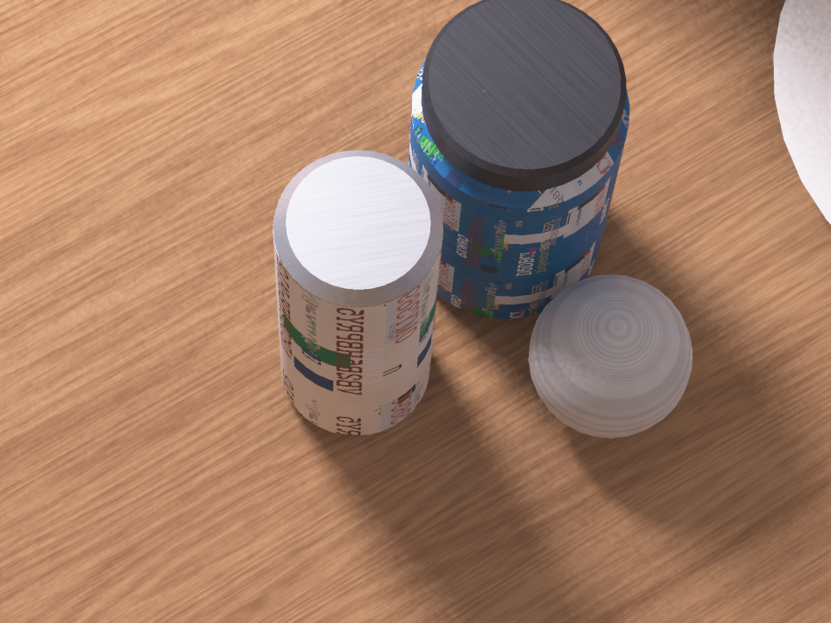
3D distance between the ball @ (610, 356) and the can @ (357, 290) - 12 cm.
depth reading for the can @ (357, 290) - 82 cm.
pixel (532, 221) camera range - 87 cm.
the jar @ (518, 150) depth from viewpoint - 85 cm.
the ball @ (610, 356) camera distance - 90 cm.
